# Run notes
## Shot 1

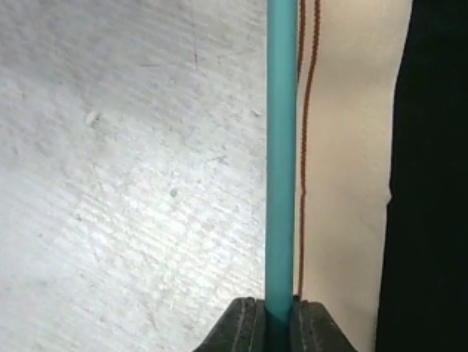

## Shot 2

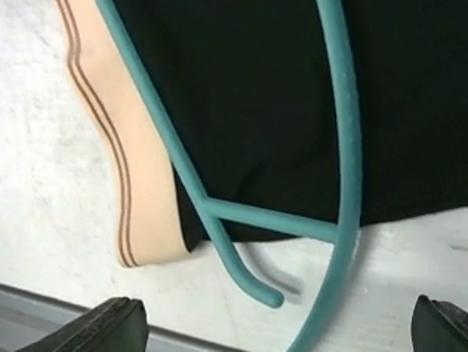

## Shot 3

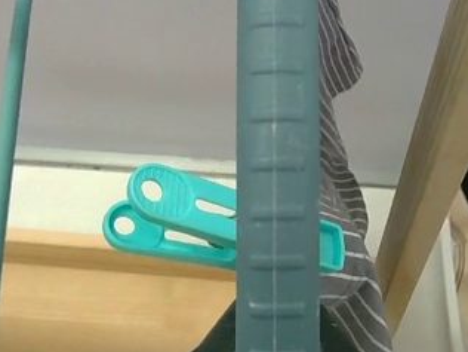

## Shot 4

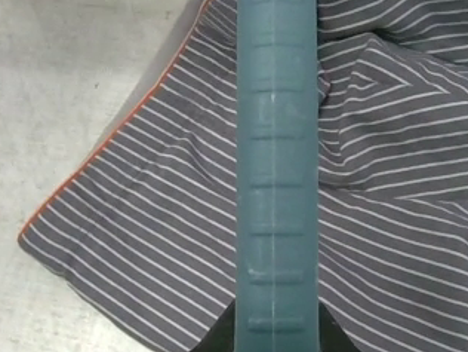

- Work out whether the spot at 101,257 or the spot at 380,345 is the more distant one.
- The spot at 101,257.
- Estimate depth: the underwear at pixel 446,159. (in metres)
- About 0.250 meters.
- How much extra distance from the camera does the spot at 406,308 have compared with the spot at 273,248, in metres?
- About 0.163 meters.
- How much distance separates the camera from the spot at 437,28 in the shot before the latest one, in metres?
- About 0.554 meters.
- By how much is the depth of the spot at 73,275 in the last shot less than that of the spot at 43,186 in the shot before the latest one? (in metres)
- 0.434 meters.
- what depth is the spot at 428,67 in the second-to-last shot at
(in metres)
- About 0.593 meters.
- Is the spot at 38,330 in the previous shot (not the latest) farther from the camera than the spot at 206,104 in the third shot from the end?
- Yep.
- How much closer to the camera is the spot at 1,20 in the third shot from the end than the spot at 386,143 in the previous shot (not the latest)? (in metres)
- 0.397 meters.
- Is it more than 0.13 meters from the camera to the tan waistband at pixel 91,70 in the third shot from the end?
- Yep.
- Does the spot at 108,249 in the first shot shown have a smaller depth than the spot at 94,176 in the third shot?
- Yep.
